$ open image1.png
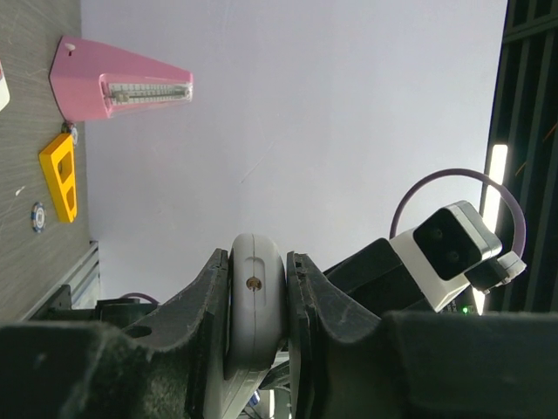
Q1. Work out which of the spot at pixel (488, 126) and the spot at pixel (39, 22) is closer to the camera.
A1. The spot at pixel (39, 22).

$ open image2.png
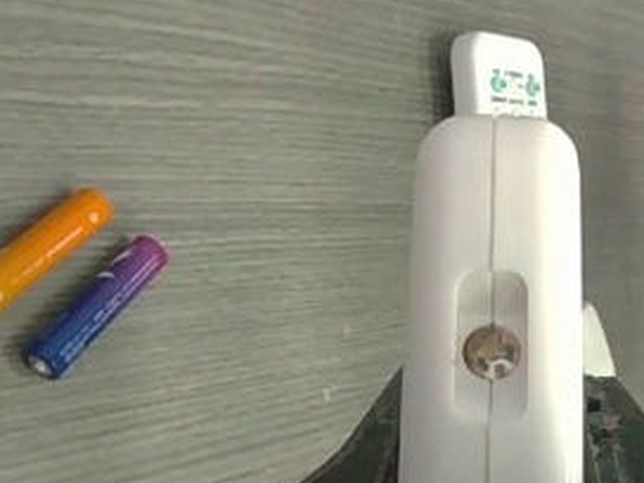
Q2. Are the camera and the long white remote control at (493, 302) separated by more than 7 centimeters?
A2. Yes.

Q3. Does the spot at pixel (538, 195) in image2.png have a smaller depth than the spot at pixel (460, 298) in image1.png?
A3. Yes.

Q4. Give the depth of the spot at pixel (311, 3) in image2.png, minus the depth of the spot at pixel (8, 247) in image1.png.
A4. -7.4 centimeters.

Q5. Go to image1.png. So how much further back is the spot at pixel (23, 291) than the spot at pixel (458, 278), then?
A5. 20.7 centimeters.

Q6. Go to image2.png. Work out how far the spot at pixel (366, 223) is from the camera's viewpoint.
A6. 35.2 centimeters.

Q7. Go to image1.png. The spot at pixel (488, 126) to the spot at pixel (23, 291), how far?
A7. 100.1 centimeters.

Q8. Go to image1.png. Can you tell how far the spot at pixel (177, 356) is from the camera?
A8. 5.0 centimeters.

